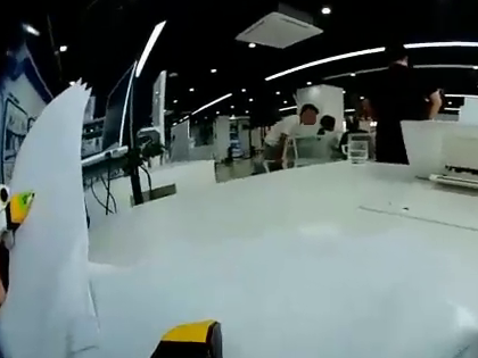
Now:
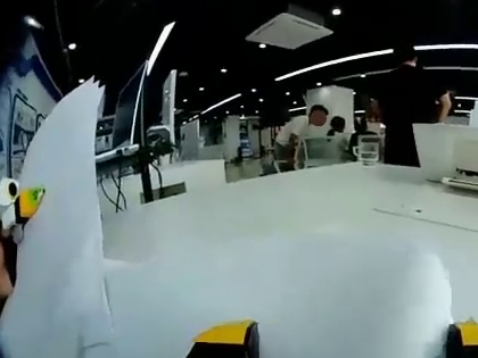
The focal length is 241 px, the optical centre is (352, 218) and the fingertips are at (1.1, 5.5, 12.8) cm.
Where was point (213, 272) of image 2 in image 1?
[197, 276]
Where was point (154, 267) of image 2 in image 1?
[141, 271]
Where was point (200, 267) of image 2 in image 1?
[185, 271]
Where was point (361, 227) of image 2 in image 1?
[347, 227]
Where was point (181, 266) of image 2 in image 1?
[166, 270]
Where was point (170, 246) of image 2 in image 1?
[156, 249]
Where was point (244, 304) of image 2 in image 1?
[224, 309]
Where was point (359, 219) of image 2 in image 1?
[346, 219]
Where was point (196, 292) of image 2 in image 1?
[179, 297]
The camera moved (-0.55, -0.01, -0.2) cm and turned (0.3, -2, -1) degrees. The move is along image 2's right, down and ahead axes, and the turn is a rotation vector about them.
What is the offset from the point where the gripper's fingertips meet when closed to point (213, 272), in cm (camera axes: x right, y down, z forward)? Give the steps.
Same point in image 1: (197, 276)
Lens distortion: too large to triangulate
Estimated depth ≈ 17.1 cm
Right of the camera ≈ -11.4 cm
Down from the camera ≈ 4.4 cm
From the fingertips = (right, down, depth) - fingertips = (-11.4, 4.4, 17.1) - (1.1, 5.5, 12.8) = (-12.5, -1.1, 4.3) cm
Is that point where the fingertips would close? no
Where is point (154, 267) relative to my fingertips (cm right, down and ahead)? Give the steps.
Same point in image 1: (141, 271)
Lens distortion: too large to triangulate
Estimated depth ≈ 16.5 cm
Right of the camera ≈ -18.5 cm
Down from the camera ≈ 4.6 cm
From the fingertips = (right, down, depth) - fingertips = (-18.5, 4.6, 16.5) - (1.1, 5.5, 12.8) = (-19.6, -0.9, 3.7) cm
Is that point where the fingertips would close? no
